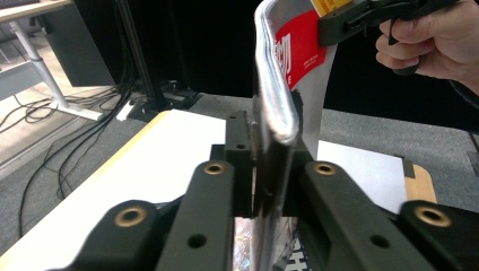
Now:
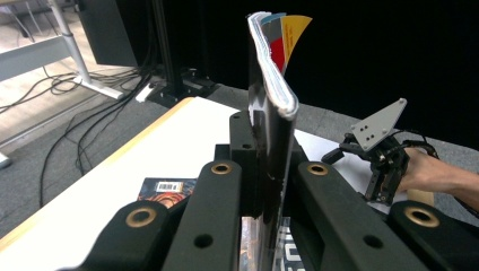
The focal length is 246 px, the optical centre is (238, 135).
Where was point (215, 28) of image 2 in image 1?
[189, 37]
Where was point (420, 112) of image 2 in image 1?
[404, 99]
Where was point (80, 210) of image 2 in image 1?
[44, 255]
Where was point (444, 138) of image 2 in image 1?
[431, 122]
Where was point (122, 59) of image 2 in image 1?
[98, 79]
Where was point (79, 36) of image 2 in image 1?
[52, 60]
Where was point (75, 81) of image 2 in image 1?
[50, 107]
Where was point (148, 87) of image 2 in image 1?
[129, 104]
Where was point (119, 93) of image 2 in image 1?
[98, 114]
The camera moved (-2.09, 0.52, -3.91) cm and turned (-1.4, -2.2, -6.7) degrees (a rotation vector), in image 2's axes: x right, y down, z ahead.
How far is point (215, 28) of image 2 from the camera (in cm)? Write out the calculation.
In image 1: (189, 37)
Lens distortion: small
With the camera's turn undone = (189, 37) rotated by (1.4, 2.2, 6.7) degrees = (210, 26)
Parallax in x = 210 - 215 = -5 px, too small to triangulate
Estimated depth: about 146.6 cm
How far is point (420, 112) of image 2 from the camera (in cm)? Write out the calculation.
In image 1: (404, 99)
Lens distortion: small
With the camera's turn undone = (404, 99) rotated by (1.4, 2.2, 6.7) degrees = (422, 113)
Parallax in x = 422 - 420 = 2 px, too small to triangulate
Estimated depth: about 116.3 cm
